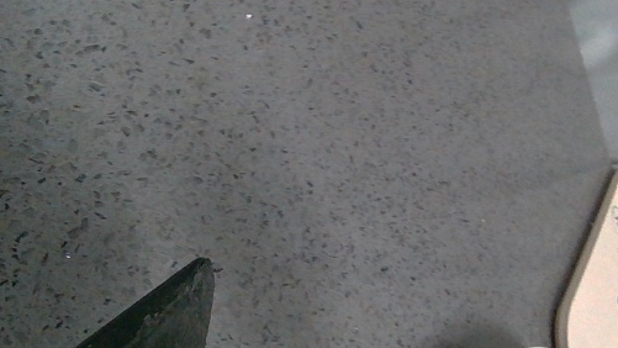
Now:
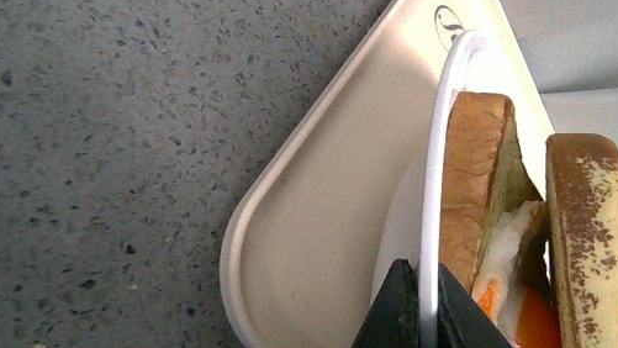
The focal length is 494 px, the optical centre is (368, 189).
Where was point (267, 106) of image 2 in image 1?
[563, 263]
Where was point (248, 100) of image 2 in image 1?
[559, 260]
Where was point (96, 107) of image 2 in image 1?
[532, 263]
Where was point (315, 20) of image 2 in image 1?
[574, 222]
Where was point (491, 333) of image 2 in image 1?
on the gripper
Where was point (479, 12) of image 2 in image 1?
out of view
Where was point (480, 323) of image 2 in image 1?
on the gripper
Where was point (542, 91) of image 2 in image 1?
out of view
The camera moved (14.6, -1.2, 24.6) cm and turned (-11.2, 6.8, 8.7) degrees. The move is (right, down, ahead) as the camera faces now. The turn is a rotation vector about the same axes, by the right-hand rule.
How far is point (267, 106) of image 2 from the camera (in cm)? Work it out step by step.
Same point in image 1: (563, 263)
Lens distortion: small
Corrected for the turn = (563, 263) rotated by (11.2, -6.8, -8.7) degrees = (499, 140)
Shift in x = 499 - 267 = 232 px
Pixels from centre = 499 - 368 = 131 px
Depth = (focal length · move right - pixels from centre · move ahead) / shift = (494 · 14.6 - 131 · 24.6) / 232 = (7212.4 - 3222.6) / 232 = 3989.8 / 232 = 17.2 cm
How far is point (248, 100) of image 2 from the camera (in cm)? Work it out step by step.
Same point in image 1: (559, 260)
Lens distortion: small
Corrected for the turn = (559, 260) rotated by (11.2, -6.8, -8.7) degrees = (495, 138)
Shift in x = 495 - 248 = 247 px
Pixels from centre = 495 - 368 = 127 px
Depth = (focal length · move right - pixels from centre · move ahead) / shift = (494 · 14.6 - 127 · 24.6) / 247 = (7212.4 - 3124.2) / 247 = 4088.2 / 247 = 16.6 cm
